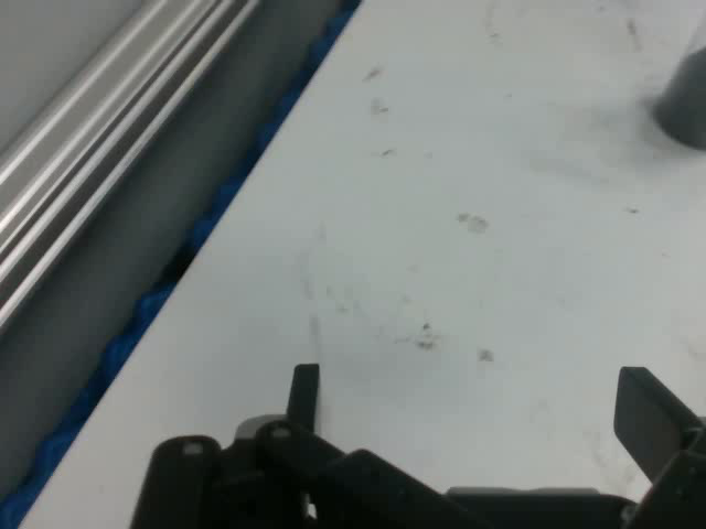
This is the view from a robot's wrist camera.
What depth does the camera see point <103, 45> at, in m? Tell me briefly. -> Approximately 0.497 m.
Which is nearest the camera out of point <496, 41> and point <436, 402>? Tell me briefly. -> The nearer one is point <436, 402>.
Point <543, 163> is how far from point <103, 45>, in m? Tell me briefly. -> About 0.331 m.
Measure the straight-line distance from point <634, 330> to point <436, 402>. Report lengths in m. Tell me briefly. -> About 0.129 m.
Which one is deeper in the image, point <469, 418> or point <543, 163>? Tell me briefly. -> Point <543, 163>, by depth.
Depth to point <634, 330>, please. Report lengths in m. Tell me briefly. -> Its depth is about 0.396 m.
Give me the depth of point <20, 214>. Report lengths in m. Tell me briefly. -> Maybe 0.416 m.
